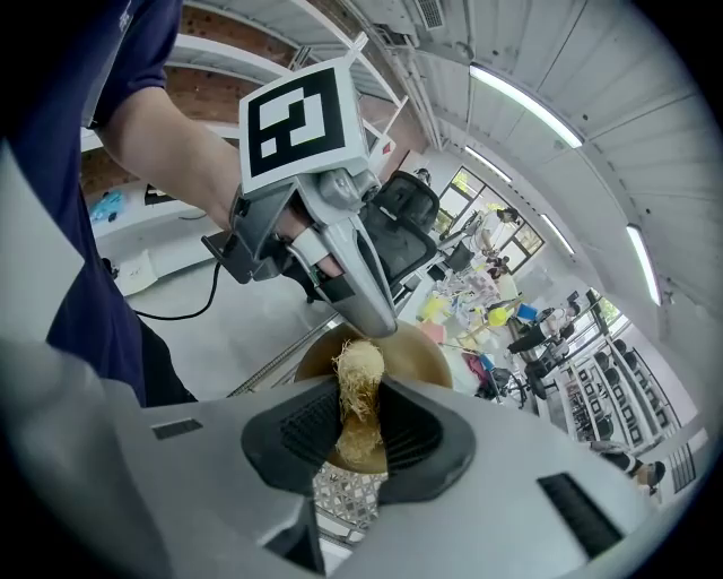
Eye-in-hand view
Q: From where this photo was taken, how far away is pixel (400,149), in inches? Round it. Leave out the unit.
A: 120
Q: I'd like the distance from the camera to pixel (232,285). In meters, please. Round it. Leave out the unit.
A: 1.11
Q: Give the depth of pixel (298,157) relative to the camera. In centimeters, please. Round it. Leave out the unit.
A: 8
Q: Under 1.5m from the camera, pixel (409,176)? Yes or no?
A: yes
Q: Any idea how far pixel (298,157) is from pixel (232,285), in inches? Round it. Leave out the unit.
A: 55
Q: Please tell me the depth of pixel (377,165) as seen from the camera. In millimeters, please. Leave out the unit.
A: 1946
